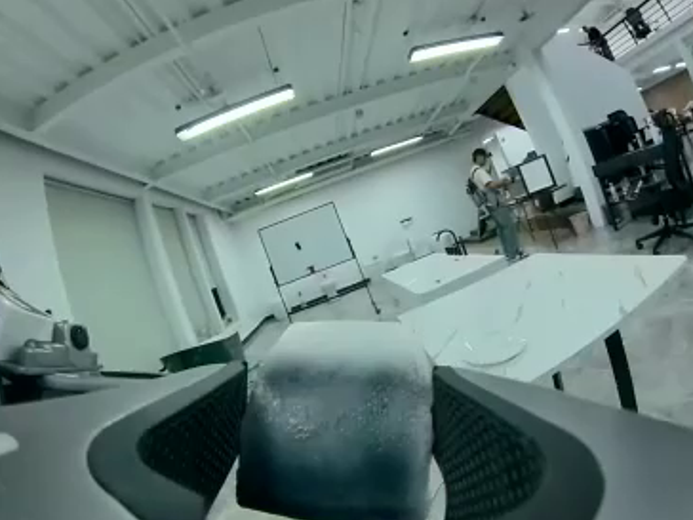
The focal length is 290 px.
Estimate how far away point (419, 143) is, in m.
5.05
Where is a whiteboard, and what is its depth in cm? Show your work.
Position in the image: (307, 242)
Edge pixels: (269, 258), (342, 230)
Apparent size = √((342 − 269)² + (258 − 230)²) = 78 px
Actual size ≈ 119.0 cm
Depth = focal length × actual size / apparent size = 290 × 119.0 / 78 = 442.4 cm
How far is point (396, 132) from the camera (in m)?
4.83
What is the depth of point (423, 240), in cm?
498.3
